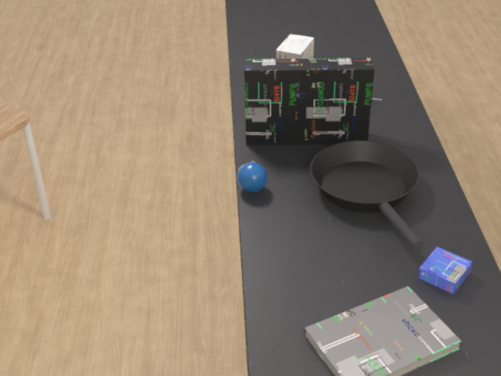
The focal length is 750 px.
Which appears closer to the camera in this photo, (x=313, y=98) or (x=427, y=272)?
(x=427, y=272)

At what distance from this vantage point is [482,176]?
120.11 inches

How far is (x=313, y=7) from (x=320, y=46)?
289 millimetres

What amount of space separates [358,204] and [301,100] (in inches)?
12.39

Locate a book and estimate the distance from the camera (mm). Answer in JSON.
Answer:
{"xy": [382, 337], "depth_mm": 1295}

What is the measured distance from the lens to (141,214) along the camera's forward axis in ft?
9.486

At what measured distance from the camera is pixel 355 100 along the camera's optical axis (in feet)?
5.710

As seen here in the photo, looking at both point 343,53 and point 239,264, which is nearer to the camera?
point 343,53

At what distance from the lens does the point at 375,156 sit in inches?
68.58

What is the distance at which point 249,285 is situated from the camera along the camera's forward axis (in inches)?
56.36

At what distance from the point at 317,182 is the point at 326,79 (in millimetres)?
248

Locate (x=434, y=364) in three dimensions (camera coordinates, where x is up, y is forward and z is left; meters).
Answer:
(-0.301, 1.271, -0.313)

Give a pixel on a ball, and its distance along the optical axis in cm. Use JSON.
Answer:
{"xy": [252, 177], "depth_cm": 162.3}

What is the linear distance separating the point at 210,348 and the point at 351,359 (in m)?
1.148

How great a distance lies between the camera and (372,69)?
1.691 metres

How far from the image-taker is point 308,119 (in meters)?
1.773

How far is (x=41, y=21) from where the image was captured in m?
4.339

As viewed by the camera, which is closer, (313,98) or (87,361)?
(313,98)

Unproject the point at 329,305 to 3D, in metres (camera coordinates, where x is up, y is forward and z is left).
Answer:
(-0.219, 1.385, -0.148)
